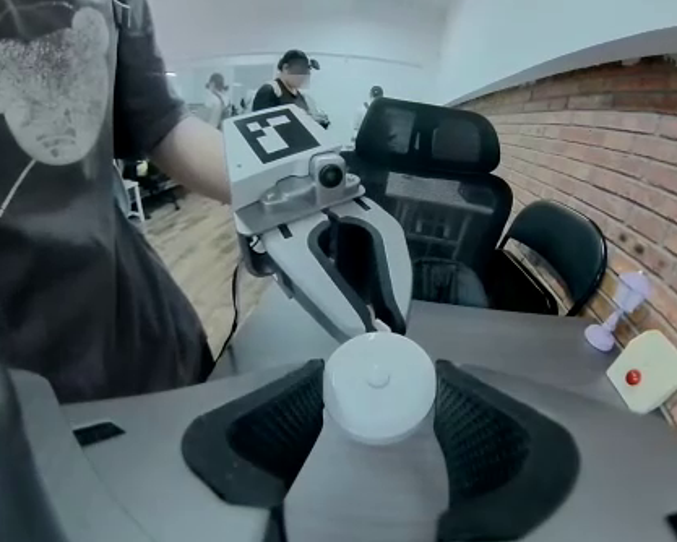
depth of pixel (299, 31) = 265 centimetres
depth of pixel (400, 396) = 9 centimetres
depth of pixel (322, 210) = 19 centimetres
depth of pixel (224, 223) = 250 centimetres
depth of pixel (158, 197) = 282 centimetres
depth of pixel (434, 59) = 253 centimetres
